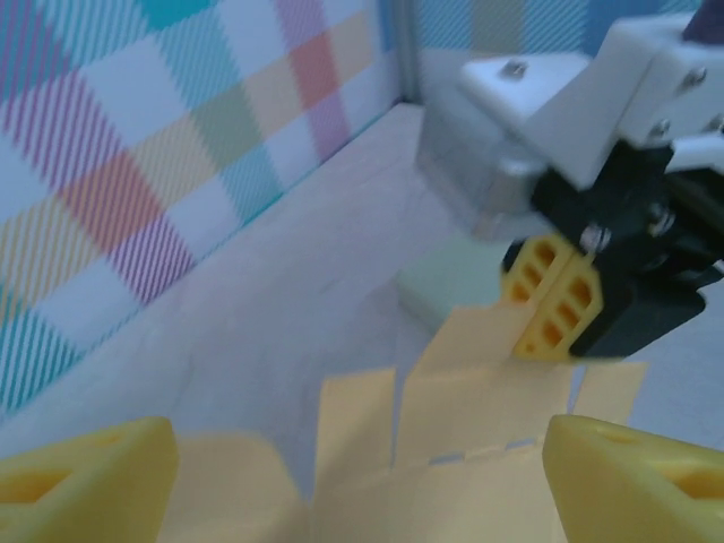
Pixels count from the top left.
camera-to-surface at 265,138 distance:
62.9 centimeters.
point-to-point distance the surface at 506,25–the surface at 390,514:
72.2 centimeters.
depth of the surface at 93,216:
48.3 centimeters.
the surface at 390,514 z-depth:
19.1 centimeters.
